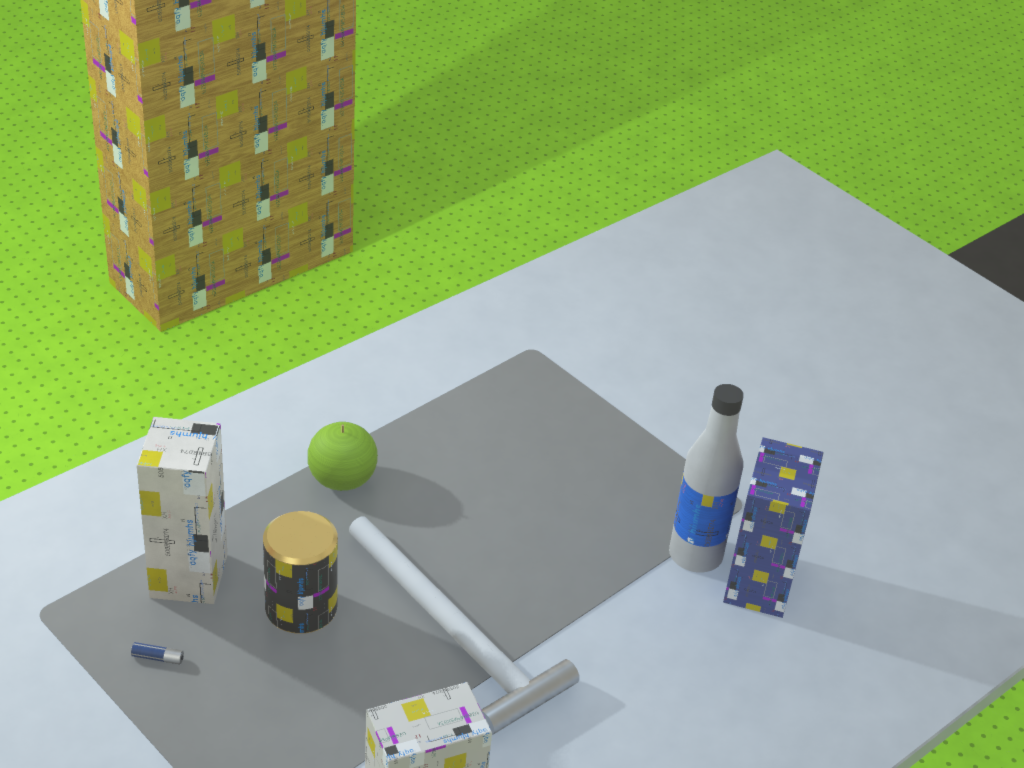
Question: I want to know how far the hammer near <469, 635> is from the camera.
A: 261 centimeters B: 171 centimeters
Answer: B

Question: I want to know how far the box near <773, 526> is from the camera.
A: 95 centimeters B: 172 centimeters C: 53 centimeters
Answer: B

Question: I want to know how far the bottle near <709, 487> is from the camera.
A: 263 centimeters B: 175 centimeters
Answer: B

